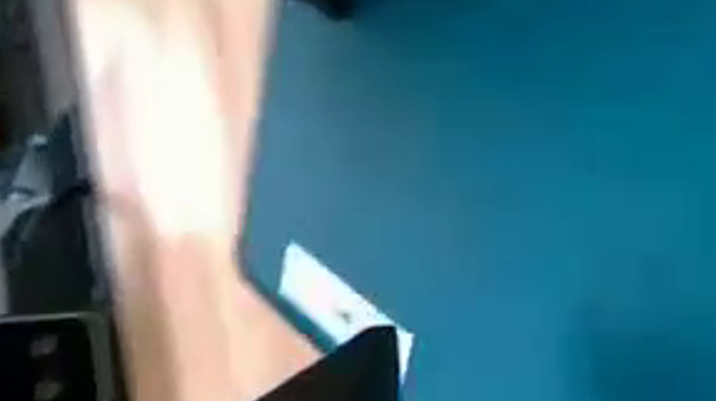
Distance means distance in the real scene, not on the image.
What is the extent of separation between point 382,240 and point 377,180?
0.039ft

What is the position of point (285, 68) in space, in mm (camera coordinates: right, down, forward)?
(-16, -31, 199)

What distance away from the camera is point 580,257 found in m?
0.106

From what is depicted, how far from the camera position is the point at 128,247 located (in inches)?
14.17

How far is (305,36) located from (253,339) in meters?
0.115

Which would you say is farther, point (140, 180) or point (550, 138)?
point (140, 180)

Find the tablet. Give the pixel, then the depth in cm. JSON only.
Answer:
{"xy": [642, 150], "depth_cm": 9.8}

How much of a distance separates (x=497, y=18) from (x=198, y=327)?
8.05 inches

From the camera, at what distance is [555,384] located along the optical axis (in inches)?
4.24

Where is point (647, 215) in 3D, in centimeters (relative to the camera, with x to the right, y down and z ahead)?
(3.5, 0.2, 9.6)

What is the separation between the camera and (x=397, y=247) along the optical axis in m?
0.148

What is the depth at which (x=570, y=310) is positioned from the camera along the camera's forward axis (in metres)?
0.107

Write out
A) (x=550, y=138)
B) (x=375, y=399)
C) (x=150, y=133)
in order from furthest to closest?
(x=150, y=133), (x=550, y=138), (x=375, y=399)

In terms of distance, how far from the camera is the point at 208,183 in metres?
0.295

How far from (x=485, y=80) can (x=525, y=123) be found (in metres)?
0.013

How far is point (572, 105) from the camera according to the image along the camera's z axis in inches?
4.36

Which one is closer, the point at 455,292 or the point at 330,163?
the point at 455,292

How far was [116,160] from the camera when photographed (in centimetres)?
37.0
